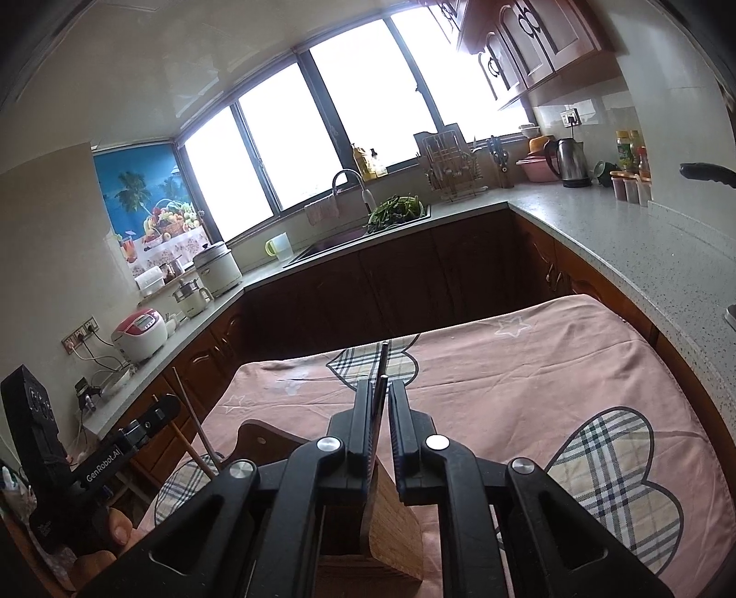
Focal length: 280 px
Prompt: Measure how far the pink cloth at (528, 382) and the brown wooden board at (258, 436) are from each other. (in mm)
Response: About 324 mm apart.

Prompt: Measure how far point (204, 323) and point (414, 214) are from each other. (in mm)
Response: About 1161 mm apart.

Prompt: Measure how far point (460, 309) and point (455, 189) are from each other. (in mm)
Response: About 660 mm apart.

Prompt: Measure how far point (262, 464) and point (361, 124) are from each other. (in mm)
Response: About 2019 mm apart.

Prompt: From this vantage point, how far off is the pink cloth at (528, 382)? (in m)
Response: About 0.327 m.

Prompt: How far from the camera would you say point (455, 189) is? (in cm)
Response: 139.0 cm, roughly.

